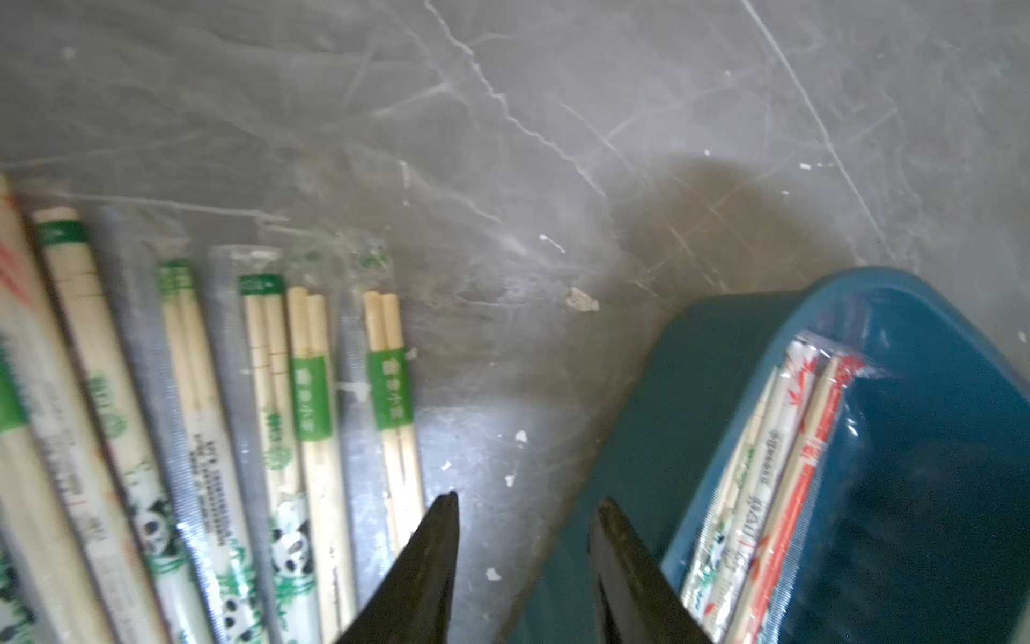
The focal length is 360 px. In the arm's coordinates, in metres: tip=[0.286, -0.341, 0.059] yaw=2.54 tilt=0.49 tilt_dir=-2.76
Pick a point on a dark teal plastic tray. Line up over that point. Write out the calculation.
Dark teal plastic tray: pixel (917, 544)
Where the gripper would land: (481, 442)
Offset right in the picture ≈ 0.184 m
Offset up in the picture ≈ -0.049 m
Picture right, in the arm's axes = (cos(yaw), sin(yaw)) = (cos(2.54), sin(2.54)) = (-0.824, 0.566)
Picture up, in the arm's axes = (-sin(yaw), cos(yaw)) = (-0.566, -0.824)
Move = offset right · picture right + offset up · picture up = 0.184 · (-0.824, 0.566) + (-0.049) · (-0.566, -0.824) = (-0.124, 0.145) m
New position = tip + move = (0.286, -0.341) + (-0.124, 0.145) = (0.162, -0.196) m
Length of the move = √((-0.124)² + 0.145²) = 0.191 m
Lined up before the move (within 0.02 m)? 0.191 ≥ 0.02, so no
